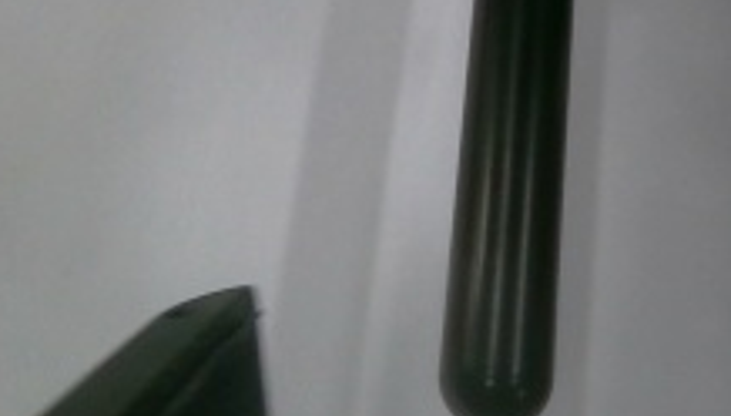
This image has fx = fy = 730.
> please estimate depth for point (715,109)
169 millimeters.
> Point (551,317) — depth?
98 millimeters.
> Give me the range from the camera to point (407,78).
179 millimeters.
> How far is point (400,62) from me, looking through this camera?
180 millimeters.
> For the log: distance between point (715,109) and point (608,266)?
49 millimeters.
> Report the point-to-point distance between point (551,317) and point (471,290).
12 millimeters.
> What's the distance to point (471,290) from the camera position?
98 millimeters.
